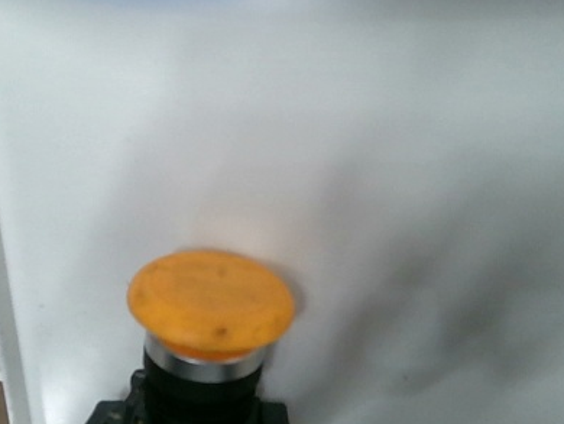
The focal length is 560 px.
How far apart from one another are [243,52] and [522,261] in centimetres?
8.1

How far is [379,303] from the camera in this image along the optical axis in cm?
14.5

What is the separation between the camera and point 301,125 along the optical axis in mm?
133

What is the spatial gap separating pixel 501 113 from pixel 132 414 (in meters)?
0.110

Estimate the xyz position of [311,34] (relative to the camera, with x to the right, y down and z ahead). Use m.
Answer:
(0.006, -0.039, 0.126)

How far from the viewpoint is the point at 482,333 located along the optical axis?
144mm

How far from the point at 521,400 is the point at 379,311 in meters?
0.044

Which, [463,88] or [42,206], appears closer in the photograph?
[463,88]

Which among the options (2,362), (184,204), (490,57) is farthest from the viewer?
(2,362)

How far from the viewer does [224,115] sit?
0.443 feet

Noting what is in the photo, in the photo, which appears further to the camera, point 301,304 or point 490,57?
point 301,304

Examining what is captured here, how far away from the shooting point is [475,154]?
0.130 meters

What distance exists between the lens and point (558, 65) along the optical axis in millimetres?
122

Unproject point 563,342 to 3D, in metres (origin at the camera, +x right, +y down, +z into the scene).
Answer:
(0.068, 0.032, 0.141)

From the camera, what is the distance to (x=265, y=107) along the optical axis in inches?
5.24

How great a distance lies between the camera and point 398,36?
0.406 ft

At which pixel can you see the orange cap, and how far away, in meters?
(210,303), 0.125 meters

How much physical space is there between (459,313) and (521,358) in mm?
20
